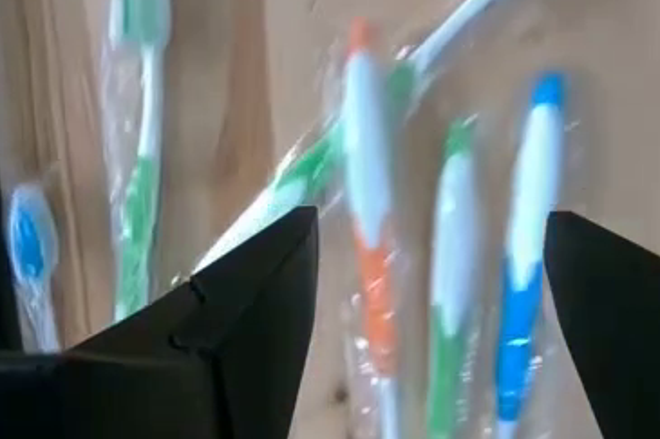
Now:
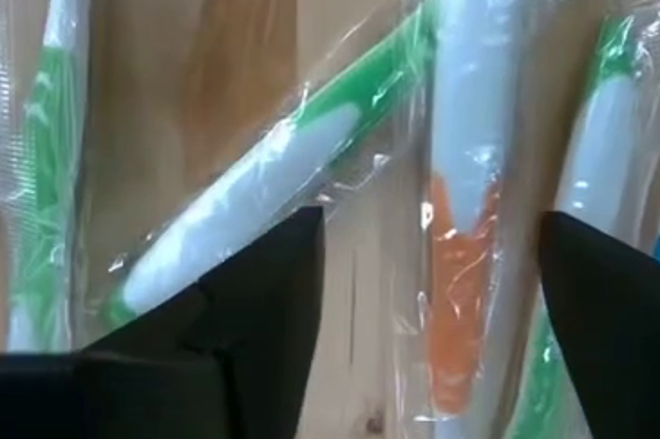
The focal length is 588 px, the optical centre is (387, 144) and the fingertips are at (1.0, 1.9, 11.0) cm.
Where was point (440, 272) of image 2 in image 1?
[365, 272]
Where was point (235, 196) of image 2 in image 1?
[240, 236]
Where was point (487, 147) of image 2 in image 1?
[380, 198]
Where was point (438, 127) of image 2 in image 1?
[351, 189]
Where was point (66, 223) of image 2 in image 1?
[146, 254]
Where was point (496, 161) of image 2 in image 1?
[386, 206]
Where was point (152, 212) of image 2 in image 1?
[194, 247]
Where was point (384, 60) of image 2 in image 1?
[318, 153]
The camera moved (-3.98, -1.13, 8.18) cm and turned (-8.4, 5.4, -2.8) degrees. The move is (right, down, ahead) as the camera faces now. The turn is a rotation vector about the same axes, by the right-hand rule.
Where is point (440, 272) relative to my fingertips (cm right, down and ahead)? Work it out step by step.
Match in image 1: (365, 272)
Lens distortion: small
With the camera's turn undone = (365, 272) rotated by (8.4, -5.4, 2.8) degrees = (306, 182)
Parallax in x = 306 - 440 = -134 px
Pixels from centre = 306 - 387 = -81 px
Depth = (focal length × move right - pixels from centre × move ahead) / parallax = (588 × (-3.98) - (-81) × 8.18) / (-134) = (-2340.24 - (-662.58)) / (-134) = -1677.66 / (-134) = 12.5 cm
Right of the camera = (x - centre x) × depth / focal length = (440 - 387) × 12.5 / 588 = 1.1 cm
Down from the camera = (y - centre y) × depth / focal length = (272 - 144) × 12.5 / 588 = 2.7 cm
From the fingertips = (right, down, depth) - fingertips = (1.1, 2.7, 12.5) - (1.0, 1.9, 11.0) = (0.1, 0.8, 1.5) cm
Is that point where the fingertips would close? maybe
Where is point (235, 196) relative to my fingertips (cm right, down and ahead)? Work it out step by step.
Match in image 1: (240, 236)
Lens distortion: small
With the camera's turn undone = (240, 236) rotated by (8.4, -5.4, 2.8) degrees = (179, 142)
Parallax in x = 179 - 235 = -56 px
Pixels from centre = 179 - 387 = -208 px
Depth = (focal length × move right - pixels from centre × move ahead) / parallax = (588 × (-3.98) - (-208) × 8.18) / (-56) = (-2340.24 - (-1701.44)) / (-56) = -638.8 / (-56) = 11.4 cm
Right of the camera = (x - centre x) × depth / focal length = (235 - 387) × 11.4 / 588 = -2.9 cm
Down from the camera = (y - centre y) × depth / focal length = (196 - 144) × 11.4 / 588 = 1.0 cm
From the fingertips = (right, down, depth) - fingertips = (-2.9, 1.0, 11.4) - (1.0, 1.9, 11.0) = (-3.9, -0.9, 0.4) cm
Is that point where the fingertips would close? maybe
